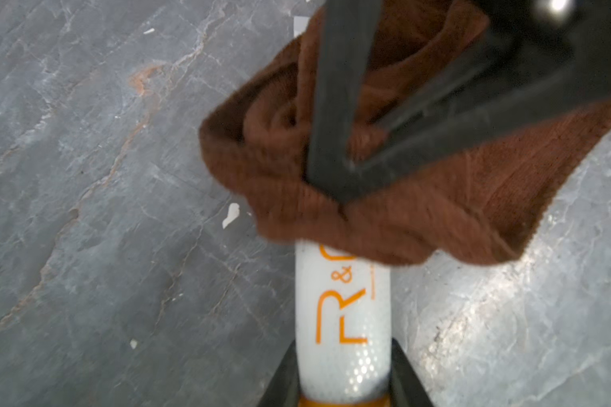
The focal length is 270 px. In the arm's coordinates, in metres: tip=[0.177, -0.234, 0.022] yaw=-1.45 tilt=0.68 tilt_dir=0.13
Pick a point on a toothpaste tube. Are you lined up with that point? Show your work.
Toothpaste tube: pixel (343, 322)
Going straight down, the gripper lands at: (343, 335)
Offset right in the image ≈ 0.000 m
Offset up in the image ≈ 0.013 m
Image right, in the arm's axes = (cos(yaw), sin(yaw)) = (cos(-1.45), sin(-1.45)) = (0.121, -0.993)
Image up, in the arm's axes = (-sin(yaw), cos(yaw)) = (0.993, 0.121)
Move = offset right × image right + offset up × image up = 0.000 × (0.121, -0.993) + 0.013 × (0.993, 0.121) = (0.013, 0.002) m
Goal = tip + move = (0.177, -0.234) + (0.013, 0.002) = (0.190, -0.232) m
Distance to move = √(0.013² + 0.002²) = 0.013 m
Lined up (within 0.02 m)? 0.013 < 0.02, so yes
